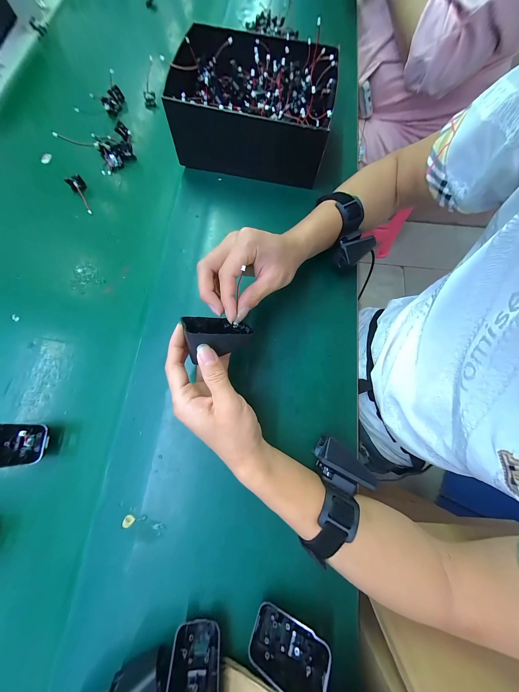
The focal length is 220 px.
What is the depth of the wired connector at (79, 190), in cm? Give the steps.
Edges: (65, 178), (92, 213)
Real size ≈ 7.3 cm
Size in pixels = √((92 - 65)² + (213 - 178)²) = 44 px
Depth = focal length · real size / size in pixels = 220 · 7.3 / 44 = 36.5 cm
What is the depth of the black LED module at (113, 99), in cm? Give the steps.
Edges: (122, 92), (105, 111)
Real size ≈ 4.8 cm
Size in pixels = √((122 - 105)² + (111 - 92)²) = 25 px
Depth = focal length · real size / size in pixels = 220 · 4.8 / 25 = 42.2 cm
